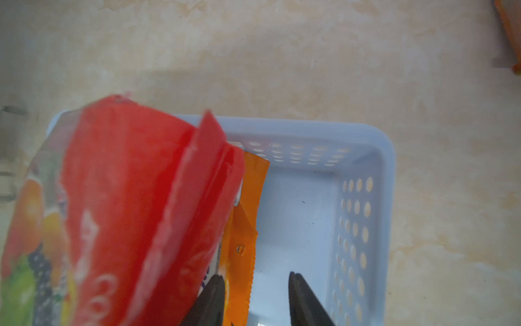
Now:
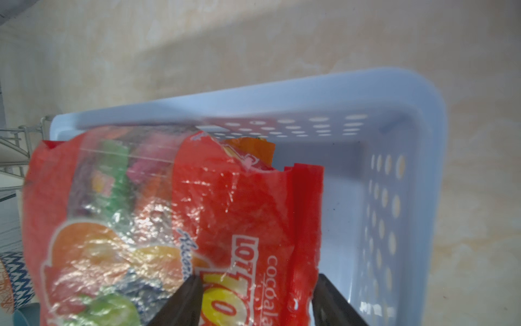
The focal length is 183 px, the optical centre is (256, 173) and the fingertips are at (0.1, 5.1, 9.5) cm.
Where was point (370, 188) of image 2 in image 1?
[341, 205]
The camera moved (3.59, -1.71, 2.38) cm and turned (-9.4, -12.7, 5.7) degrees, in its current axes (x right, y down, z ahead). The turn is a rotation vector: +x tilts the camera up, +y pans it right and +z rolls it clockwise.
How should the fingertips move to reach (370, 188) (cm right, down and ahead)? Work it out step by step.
In image 1: (341, 205)
Lens distortion: small
Corrected for the turn = (341, 205) rotated by (9.4, 12.7, -5.7) degrees = (397, 165)
Parallax in x = 397 - 370 = 27 px
Pixels from centre = 397 - 256 = 141 px
Depth = (focal length * move right - pixels from centre * move ahead) / parallax = (183 * 3.59 - 141 * 2.38) / 27 = (656.97 - 335.58) / 27 = 321.39 / 27 = 11.9 cm
Right of the camera = (x - centre x) * depth / focal length = (370 - 256) * 11.9 / 183 = 7.4 cm
Down from the camera = (y - centre y) * depth / focal length = (188 - 173) * 11.9 / 183 = 1.0 cm
From the fingertips = (right, down, depth) - fingertips = (7.4, 1.0, 11.9) - (0.1, 5.1, 9.5) = (7.3, -4.1, 2.4) cm
If I closed now, would that point be between the fingertips? no
